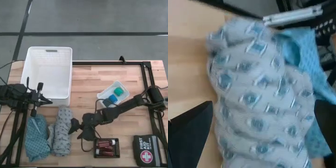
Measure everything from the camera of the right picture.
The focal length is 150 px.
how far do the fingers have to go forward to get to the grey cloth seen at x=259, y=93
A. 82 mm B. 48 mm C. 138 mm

B

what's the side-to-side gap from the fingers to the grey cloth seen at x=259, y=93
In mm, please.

5 mm to the left

